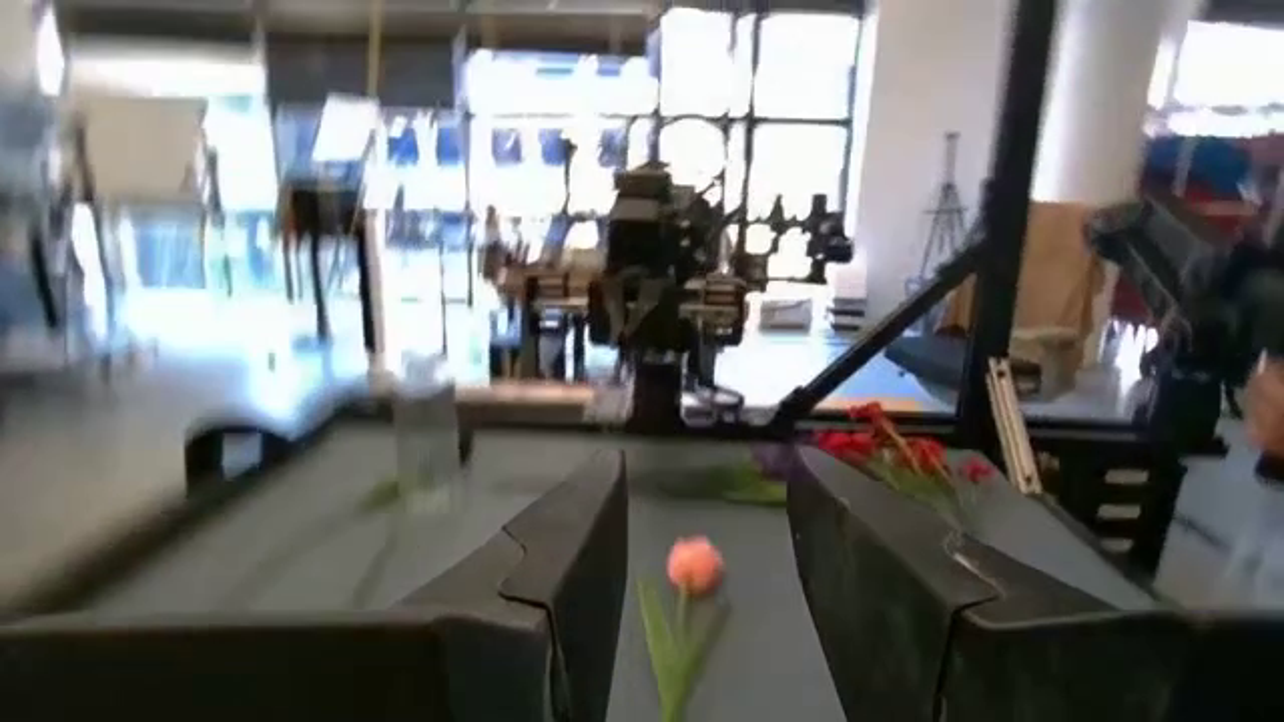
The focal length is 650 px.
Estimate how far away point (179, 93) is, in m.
3.85
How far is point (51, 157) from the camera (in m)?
3.30
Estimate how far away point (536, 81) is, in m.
3.95
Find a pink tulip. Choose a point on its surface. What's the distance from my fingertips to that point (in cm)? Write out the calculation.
Where the fingertips would meet: at (709, 481), depth: about 11.0 cm
Pink tulip: at (693, 554), depth: about 45.8 cm
Ahead = object depth - fingertip depth = 45.8 - 11.0 = 34.8 cm
Right of the fingertips: about 2.1 cm
Down from the fingertips: about 11.3 cm
Straight-line distance = sqrt(ahead^2 + right^2 + down^2) = sqrt(34.8^2 + 2.1^2 + 11.3^2) = 36.6 cm
